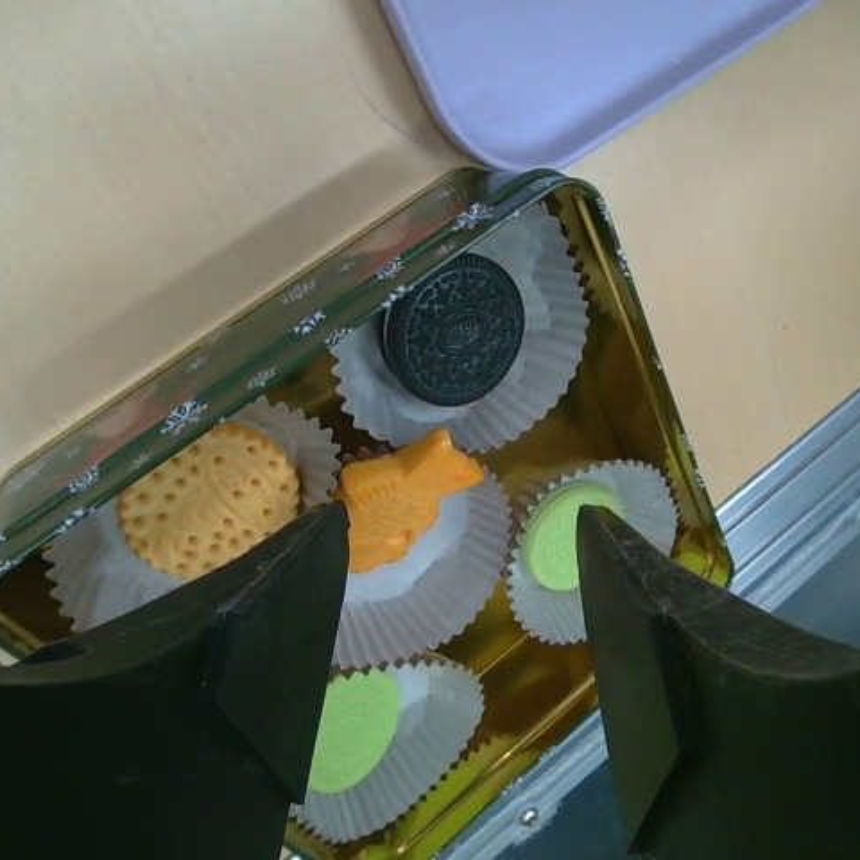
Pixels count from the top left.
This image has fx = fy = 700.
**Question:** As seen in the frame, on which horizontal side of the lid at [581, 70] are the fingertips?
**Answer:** Left

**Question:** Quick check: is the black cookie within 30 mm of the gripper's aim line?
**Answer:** Yes

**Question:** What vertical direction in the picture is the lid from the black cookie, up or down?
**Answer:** Up

